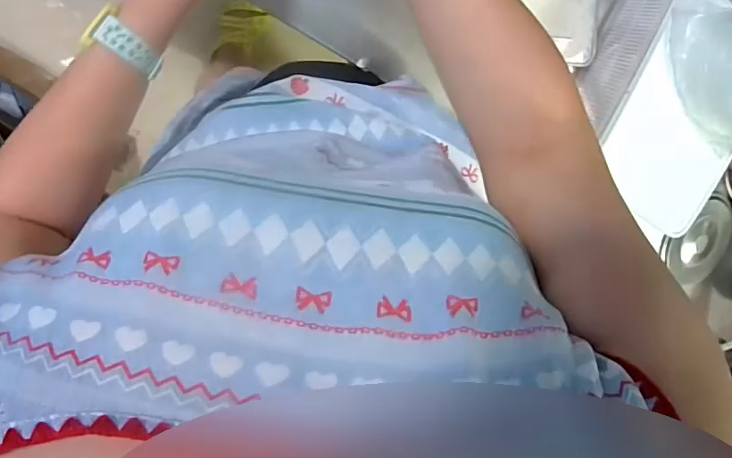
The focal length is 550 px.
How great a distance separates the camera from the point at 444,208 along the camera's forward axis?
0.993ft

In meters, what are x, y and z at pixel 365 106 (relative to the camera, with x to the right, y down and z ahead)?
(0.000, -0.108, 0.477)

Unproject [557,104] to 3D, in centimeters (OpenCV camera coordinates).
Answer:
(13.4, -7.9, 35.5)

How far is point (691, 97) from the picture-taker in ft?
1.61

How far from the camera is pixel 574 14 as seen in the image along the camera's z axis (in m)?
0.56

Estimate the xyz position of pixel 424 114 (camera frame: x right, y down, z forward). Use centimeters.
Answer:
(5.5, -10.3, 49.7)

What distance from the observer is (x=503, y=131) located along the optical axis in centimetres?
35.9

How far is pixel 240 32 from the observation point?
3.999 feet

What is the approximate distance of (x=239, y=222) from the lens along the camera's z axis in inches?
10.68

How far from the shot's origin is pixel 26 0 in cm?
128.1

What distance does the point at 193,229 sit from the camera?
0.864 feet

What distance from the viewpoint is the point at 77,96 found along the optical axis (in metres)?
0.37
